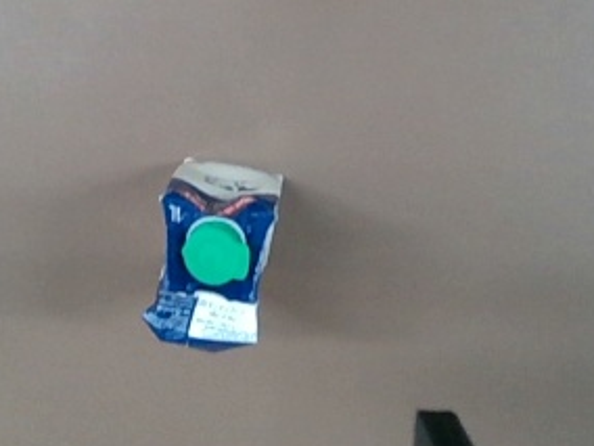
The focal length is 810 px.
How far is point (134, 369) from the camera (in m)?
0.622
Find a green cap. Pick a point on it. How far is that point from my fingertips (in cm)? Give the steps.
Where the fingertips would meet: at (184, 430), depth ≈ 16.4 cm
Green cap: at (216, 252), depth ≈ 42.0 cm
Ahead = object depth − fingertip depth = 42.0 − 16.4 = 25.6 cm
Right of the fingertips ≈ 0.0 cm
Down from the fingertips ≈ 0.1 cm
Distance = √(ahead² + right² + down²) = √(25.6² + 0.0² + 0.1²) = 25.6 cm
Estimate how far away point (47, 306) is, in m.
0.623
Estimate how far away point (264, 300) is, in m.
0.614
